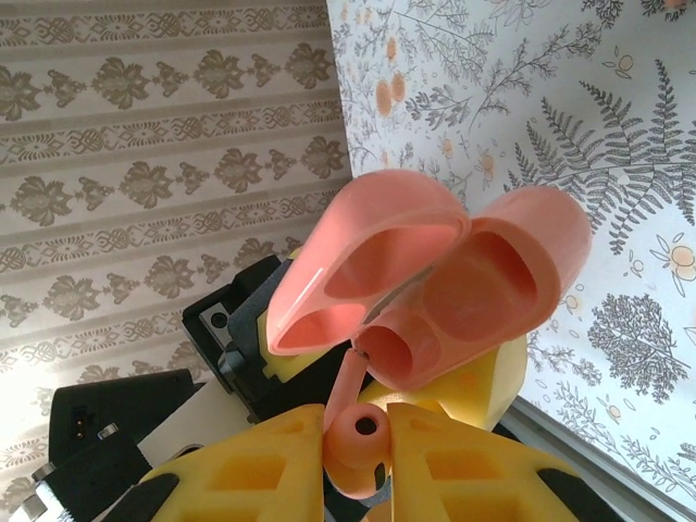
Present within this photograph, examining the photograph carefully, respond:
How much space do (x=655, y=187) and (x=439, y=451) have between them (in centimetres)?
20.8

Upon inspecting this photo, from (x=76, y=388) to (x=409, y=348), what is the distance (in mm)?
165

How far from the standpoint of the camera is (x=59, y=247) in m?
0.60

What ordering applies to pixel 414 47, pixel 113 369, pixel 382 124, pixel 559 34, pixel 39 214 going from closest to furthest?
pixel 559 34 < pixel 414 47 < pixel 382 124 < pixel 39 214 < pixel 113 369

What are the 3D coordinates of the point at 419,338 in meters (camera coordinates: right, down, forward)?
(0.014, 0.017, 0.090)

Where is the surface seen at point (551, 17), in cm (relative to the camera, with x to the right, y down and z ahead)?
(11.7, -14.2, 24.5)

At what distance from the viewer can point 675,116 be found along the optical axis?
194 millimetres

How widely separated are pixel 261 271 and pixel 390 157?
1.186 ft

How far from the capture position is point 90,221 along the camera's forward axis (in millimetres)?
603

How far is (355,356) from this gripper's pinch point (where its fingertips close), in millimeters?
16

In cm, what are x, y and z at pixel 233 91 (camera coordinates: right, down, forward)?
(-17.8, -25.4, 63.6)

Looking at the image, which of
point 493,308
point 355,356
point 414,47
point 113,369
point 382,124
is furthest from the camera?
point 113,369

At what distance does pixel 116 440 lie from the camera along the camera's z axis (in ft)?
0.39

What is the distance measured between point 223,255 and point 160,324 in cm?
14.5

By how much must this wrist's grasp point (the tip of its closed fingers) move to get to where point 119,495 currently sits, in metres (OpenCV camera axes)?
(-0.063, 0.027, 0.019)

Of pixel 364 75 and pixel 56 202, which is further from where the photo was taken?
pixel 56 202

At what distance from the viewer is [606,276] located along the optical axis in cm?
25.0

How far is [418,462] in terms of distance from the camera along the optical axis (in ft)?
0.21

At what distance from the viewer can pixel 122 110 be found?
1.947ft

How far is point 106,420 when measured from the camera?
18.0 centimetres

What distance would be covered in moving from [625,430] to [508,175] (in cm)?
18.3

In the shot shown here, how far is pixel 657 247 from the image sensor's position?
0.22 m

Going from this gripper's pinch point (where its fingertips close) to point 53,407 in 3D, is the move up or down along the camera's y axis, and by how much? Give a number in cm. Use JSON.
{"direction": "down", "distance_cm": 2.7}

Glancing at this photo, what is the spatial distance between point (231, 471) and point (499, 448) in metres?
0.04

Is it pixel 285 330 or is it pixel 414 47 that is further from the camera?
pixel 414 47

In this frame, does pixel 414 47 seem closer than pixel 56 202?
Yes

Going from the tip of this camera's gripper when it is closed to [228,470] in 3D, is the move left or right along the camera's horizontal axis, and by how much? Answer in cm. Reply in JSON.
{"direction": "left", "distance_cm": 2.1}
